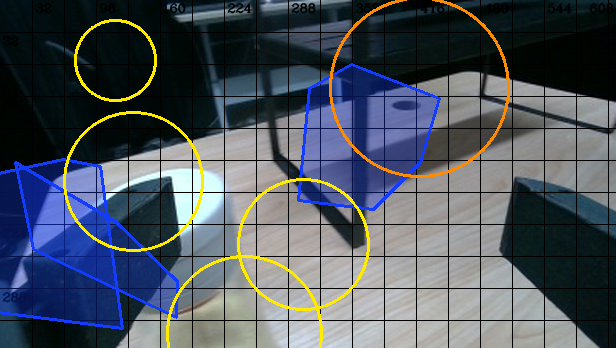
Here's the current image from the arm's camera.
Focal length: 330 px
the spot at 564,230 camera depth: 75 mm.
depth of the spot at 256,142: 598 mm.
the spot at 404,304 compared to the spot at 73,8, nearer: The spot at 404,304.
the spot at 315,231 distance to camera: 376 mm.
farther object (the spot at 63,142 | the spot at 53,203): The spot at 63,142.
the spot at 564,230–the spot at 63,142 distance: 1235 mm.
